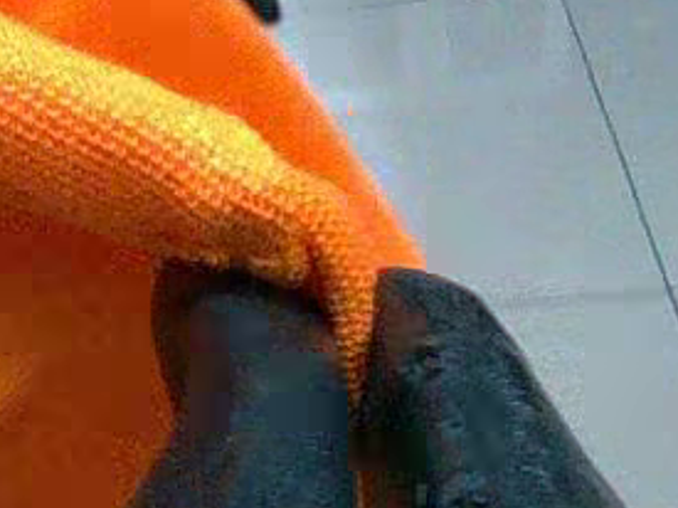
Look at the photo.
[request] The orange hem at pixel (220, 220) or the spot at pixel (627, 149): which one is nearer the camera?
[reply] orange hem at pixel (220, 220)
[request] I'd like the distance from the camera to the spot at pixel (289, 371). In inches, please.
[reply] 2.8
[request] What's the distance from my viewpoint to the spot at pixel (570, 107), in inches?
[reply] 42.6
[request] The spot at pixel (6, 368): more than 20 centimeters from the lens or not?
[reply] no
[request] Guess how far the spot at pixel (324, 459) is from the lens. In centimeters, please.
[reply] 6.4
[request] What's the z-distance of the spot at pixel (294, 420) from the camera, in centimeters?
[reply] 6.6
